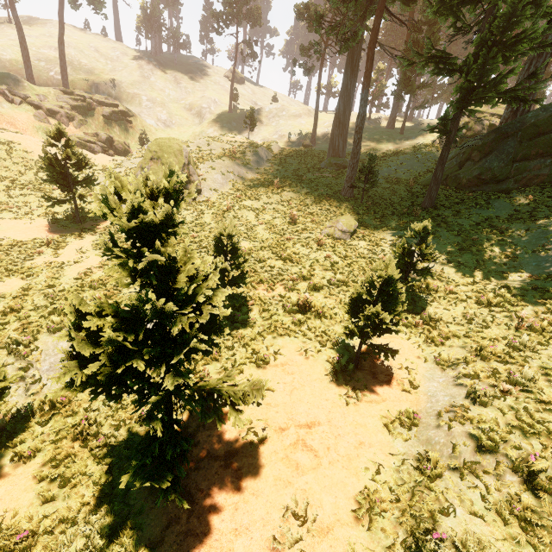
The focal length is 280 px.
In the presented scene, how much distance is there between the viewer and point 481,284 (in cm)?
1210

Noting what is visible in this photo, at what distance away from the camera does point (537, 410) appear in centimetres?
630

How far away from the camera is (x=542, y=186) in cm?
1858

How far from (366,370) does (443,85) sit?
66.8 meters

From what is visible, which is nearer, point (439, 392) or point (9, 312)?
point (439, 392)

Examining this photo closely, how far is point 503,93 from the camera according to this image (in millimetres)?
15969

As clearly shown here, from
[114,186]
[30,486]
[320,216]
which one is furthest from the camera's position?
[320,216]

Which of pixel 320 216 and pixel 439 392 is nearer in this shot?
pixel 439 392

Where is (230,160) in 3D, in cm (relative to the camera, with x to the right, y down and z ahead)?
(-412, -1048, 2511)

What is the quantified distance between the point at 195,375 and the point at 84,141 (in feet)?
126

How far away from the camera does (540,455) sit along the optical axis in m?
5.50

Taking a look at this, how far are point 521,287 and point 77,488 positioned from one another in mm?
15630

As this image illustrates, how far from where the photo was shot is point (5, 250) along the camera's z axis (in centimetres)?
1446

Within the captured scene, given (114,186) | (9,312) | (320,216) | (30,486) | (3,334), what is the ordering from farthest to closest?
(320,216)
(9,312)
(3,334)
(30,486)
(114,186)

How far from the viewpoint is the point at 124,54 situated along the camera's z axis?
195 feet

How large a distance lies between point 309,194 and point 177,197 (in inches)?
789

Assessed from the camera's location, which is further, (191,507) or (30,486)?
(30,486)

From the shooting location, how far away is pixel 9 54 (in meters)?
46.0

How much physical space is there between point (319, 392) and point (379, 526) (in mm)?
3129

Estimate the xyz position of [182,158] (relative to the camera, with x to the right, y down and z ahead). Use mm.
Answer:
(-7126, -8964, 21016)

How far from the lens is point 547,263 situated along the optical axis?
1199cm

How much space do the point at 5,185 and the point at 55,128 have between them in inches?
358

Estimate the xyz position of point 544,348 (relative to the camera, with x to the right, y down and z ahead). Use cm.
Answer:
(807, 216, 829)
